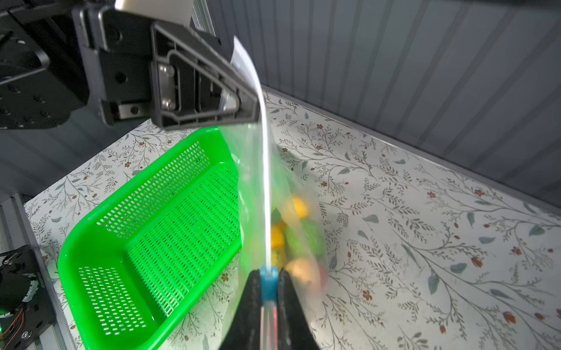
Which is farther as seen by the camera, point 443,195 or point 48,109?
point 443,195

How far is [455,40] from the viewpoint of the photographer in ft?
1.13

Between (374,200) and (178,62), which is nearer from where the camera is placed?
(178,62)

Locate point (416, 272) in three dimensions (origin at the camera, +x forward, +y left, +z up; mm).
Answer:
(344, -256, -167)

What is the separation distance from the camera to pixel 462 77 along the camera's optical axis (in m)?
0.37

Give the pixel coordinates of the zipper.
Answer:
(267,182)

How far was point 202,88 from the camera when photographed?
150mm

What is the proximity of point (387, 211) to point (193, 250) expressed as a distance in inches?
15.98

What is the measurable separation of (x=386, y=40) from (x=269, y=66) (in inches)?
14.40

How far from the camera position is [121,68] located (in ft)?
0.40

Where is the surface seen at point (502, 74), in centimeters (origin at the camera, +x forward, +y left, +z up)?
(33.3, -39.3, 15.1)

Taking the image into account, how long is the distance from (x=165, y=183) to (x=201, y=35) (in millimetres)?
374

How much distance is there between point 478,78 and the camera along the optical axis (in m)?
0.35

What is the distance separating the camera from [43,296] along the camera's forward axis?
0.38 meters

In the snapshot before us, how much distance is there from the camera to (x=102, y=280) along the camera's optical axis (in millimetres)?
344

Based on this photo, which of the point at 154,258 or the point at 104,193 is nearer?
the point at 154,258

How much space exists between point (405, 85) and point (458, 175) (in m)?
0.22

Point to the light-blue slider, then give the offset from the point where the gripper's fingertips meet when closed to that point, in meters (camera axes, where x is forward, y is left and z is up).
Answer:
(268, 277), offset (-0.008, 0.000, 0.006)

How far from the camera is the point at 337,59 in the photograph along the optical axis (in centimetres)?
50.4
